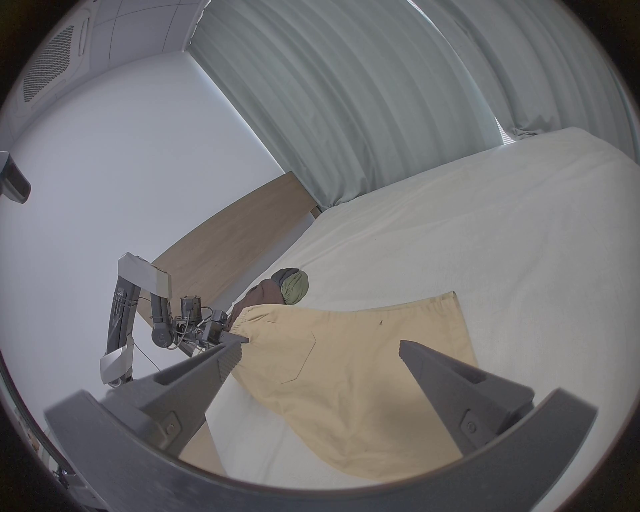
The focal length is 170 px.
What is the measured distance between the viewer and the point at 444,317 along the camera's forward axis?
22.8cm

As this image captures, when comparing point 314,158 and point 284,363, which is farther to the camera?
point 314,158

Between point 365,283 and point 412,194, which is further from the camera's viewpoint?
point 412,194

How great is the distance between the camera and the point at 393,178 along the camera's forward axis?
106.6cm

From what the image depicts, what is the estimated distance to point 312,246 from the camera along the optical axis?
3.011 feet

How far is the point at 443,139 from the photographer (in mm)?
731

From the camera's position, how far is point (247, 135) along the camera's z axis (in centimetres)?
126.3

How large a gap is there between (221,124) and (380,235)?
1.552 metres

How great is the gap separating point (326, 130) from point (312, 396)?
139.0cm

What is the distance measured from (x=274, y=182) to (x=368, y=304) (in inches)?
49.81

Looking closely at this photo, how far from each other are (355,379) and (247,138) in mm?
1736

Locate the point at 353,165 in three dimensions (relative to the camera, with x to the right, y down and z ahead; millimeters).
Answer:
(246, -648, 1129)

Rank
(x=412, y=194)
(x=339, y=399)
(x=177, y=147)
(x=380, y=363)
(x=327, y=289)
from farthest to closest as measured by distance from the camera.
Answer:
(x=177, y=147), (x=412, y=194), (x=327, y=289), (x=380, y=363), (x=339, y=399)

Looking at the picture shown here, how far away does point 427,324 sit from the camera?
23.8cm

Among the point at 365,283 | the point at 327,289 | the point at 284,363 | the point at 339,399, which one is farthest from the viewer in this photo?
the point at 327,289

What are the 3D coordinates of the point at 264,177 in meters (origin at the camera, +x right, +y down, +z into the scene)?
(-0.452, -0.652, 1.313)

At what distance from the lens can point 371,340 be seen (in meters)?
0.271

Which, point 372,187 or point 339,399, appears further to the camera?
point 372,187

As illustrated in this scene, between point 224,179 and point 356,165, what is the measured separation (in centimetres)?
95.7

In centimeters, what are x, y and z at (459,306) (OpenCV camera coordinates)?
(22.4, 7.9, 22.4)

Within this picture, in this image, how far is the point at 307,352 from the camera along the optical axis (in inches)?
12.40

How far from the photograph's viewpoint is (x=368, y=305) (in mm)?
362

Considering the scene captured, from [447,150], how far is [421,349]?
1.184 meters
